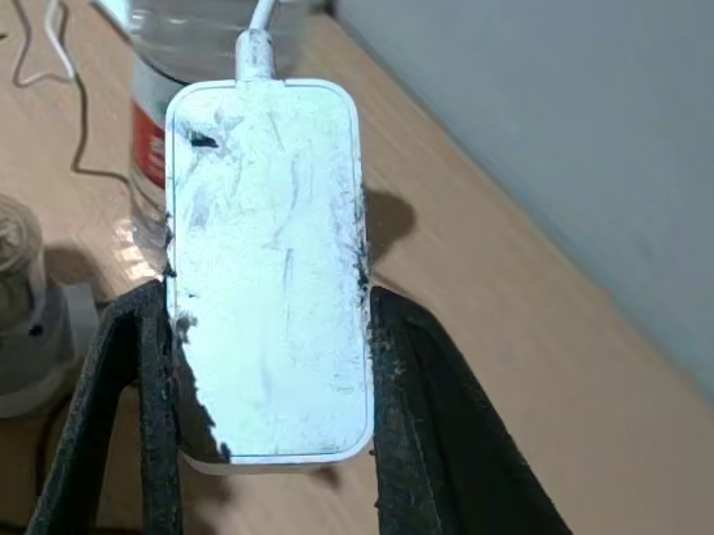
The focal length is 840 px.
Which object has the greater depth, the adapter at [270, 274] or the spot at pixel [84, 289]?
the spot at pixel [84, 289]
